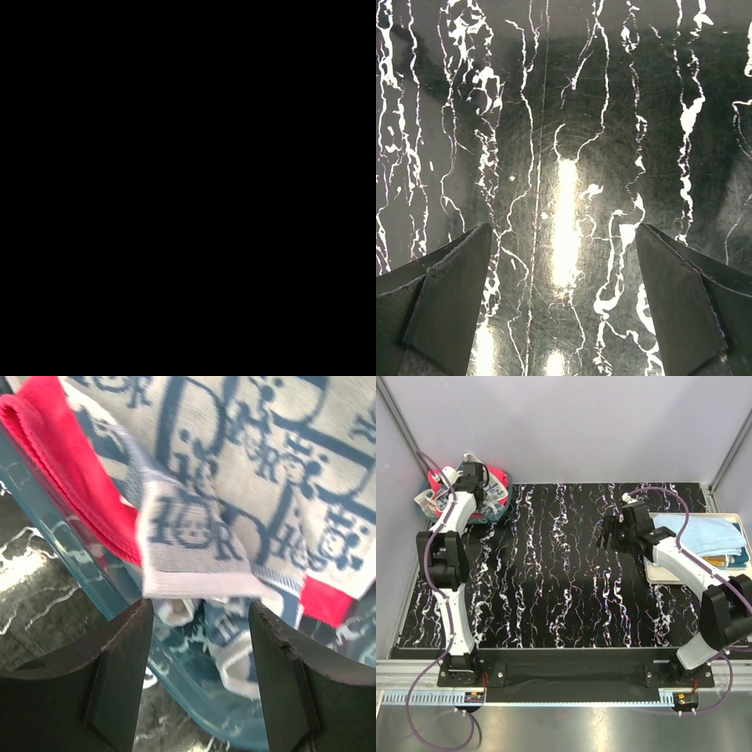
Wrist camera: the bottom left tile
<question>How far into the scene is the red-pink towel located at column 62, row 460, counting from the camera, in centimeters?</question>
<answer>20.1 centimetres</answer>
<question>How far into the scene is point column 147, row 697, counting from the camera, in centimeters?</question>
<answer>25.6 centimetres</answer>
<question>Judging from the image, how far is the bin located at column 62, row 546 from the red-pink towel located at column 62, row 460, in centimeters?</question>
<answer>6.5 centimetres</answer>
<question>What is the distance between the camera and point column 325, row 615, in centimeters?</question>
<answer>26.5 centimetres</answer>
